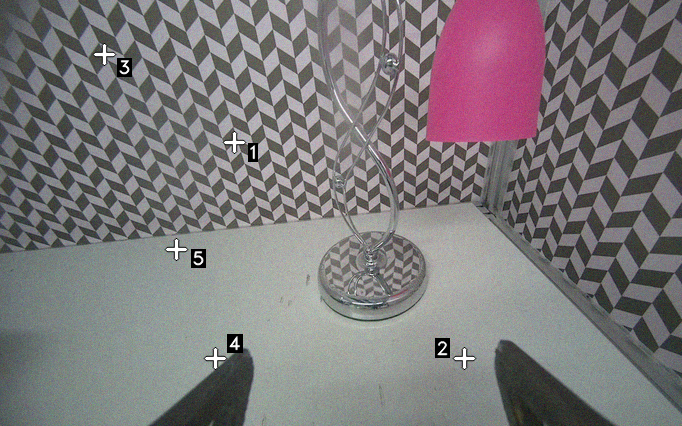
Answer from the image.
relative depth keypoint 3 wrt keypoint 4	0.117 meters
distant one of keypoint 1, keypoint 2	keypoint 1
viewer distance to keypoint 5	0.413 meters
